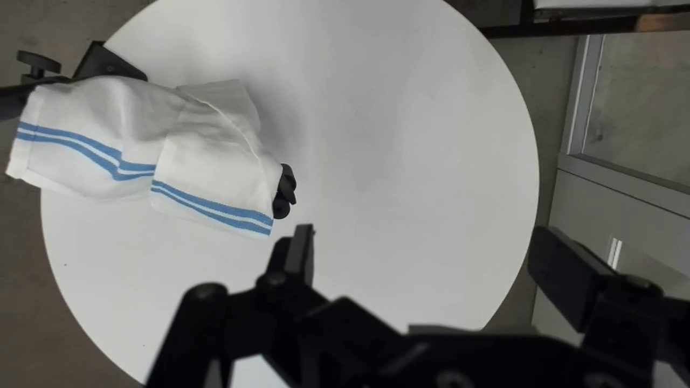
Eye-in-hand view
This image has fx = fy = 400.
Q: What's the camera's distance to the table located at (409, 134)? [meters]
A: roughly 0.70 m
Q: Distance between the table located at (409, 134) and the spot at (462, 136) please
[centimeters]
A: roughly 10 cm
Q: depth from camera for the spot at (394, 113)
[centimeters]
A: roughly 68 cm
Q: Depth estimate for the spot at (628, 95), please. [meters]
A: roughly 1.53 m
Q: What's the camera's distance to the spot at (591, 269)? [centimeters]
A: roughly 13 cm
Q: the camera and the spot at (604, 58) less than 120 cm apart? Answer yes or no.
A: no
